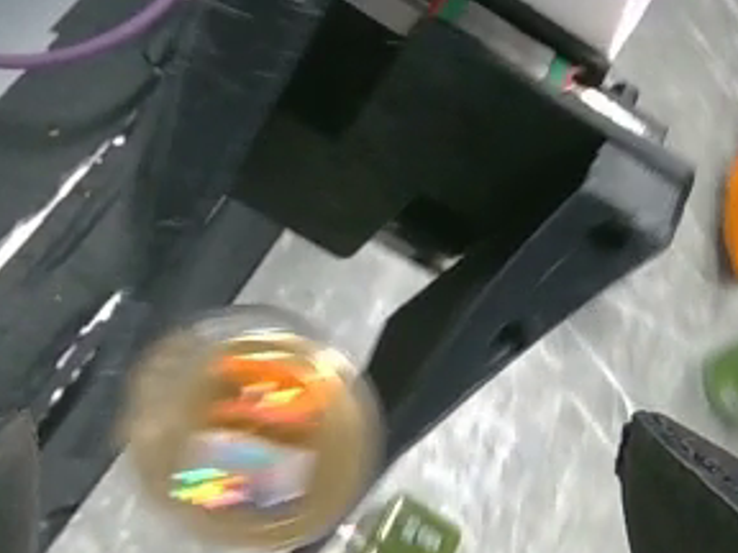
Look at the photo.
Prompt: How far off is pixel (324, 308) from whoever took this picture? No need to be exact.
Response: ~54 cm

Prompt: how far away is pixel (403, 408) from the camera in this shot
No need to be exact.
Response: ~22 cm

Prompt: Who is nearer to the camera, pixel (498, 126) or pixel (142, 518)?
Response: pixel (498, 126)

Prompt: depth check: pixel (503, 385) beyond pixel (457, 83)?
Response: yes

Prompt: How far does pixel (142, 518) sit from pixel (503, 385)? No need to be exact.
Response: ~21 cm

Prompt: Could you work out the distance between pixel (498, 126) and pixel (324, 308)? No need to be exact.
Response: ~35 cm

